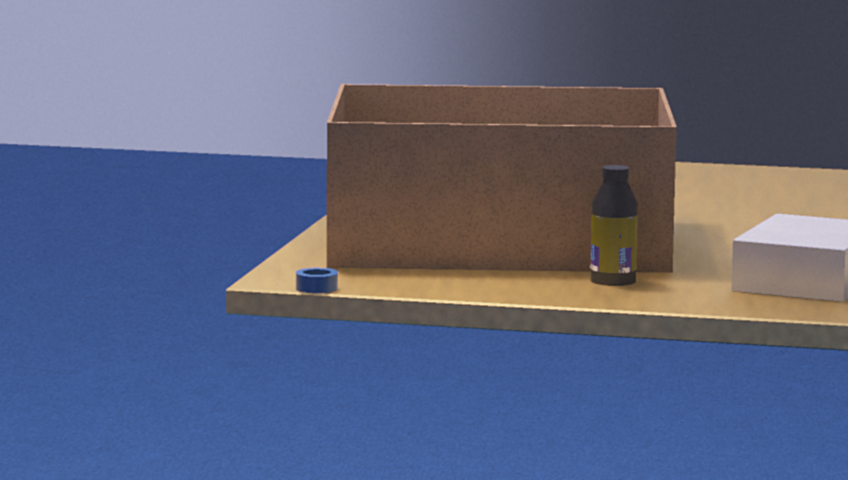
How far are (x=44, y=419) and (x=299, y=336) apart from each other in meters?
0.810

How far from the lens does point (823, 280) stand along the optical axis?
3273mm

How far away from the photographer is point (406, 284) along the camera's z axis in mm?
3338

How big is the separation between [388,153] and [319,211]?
4.063m

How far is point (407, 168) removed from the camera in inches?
133.75

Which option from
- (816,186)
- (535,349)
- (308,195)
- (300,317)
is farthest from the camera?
(308,195)

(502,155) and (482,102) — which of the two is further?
(482,102)

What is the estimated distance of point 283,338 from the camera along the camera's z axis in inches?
240.01

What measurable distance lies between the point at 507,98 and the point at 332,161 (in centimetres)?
35.9

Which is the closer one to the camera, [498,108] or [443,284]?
[443,284]

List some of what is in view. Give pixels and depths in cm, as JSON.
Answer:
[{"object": "bottle", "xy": [614, 229], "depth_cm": 332.7}]

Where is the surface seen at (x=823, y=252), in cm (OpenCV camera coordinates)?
(44.1, 1.4, 326.7)

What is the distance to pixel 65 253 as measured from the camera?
6.915 m

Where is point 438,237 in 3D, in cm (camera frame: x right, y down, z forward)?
(1.7, -0.3, 341.2)

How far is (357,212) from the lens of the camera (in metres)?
3.409

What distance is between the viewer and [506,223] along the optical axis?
11.178ft

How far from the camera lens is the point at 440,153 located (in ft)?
11.131

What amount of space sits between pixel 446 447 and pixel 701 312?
2.110 meters
